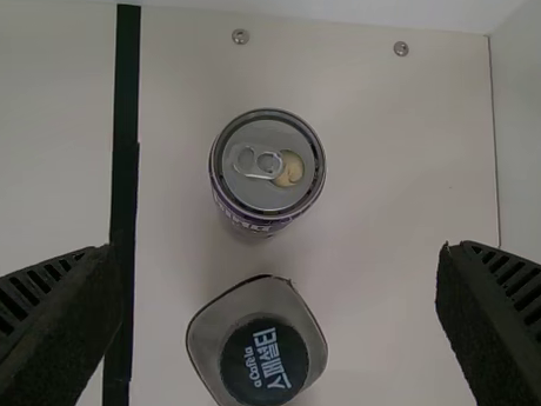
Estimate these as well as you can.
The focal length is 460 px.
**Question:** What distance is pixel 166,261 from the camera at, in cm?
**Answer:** 36.0 cm

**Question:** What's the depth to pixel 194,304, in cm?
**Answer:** 35.6 cm

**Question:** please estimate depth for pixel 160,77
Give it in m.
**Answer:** 0.383 m

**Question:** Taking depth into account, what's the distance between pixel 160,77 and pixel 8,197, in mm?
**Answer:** 145 mm

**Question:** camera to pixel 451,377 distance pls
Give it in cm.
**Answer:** 36.3 cm

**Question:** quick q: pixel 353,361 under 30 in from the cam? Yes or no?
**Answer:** Yes

